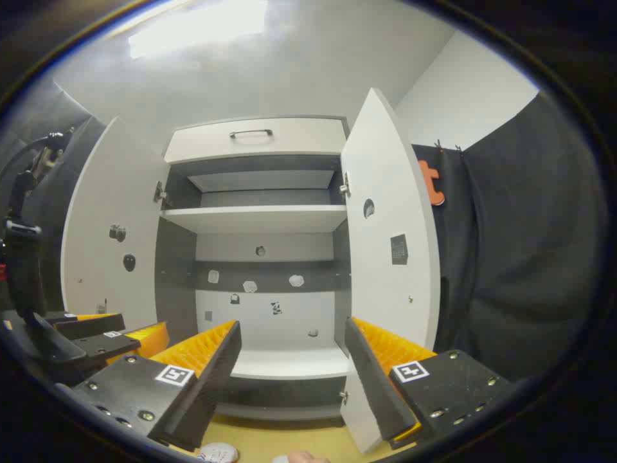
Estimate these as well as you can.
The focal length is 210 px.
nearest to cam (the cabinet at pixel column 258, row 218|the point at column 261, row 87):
cabinet at pixel column 258, row 218
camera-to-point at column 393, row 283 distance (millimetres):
255
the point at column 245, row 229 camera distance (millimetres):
625
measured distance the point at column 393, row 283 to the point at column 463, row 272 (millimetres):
841
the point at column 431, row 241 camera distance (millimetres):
189
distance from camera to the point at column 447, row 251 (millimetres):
799
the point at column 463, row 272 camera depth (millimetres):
781
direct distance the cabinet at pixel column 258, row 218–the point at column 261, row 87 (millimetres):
1885
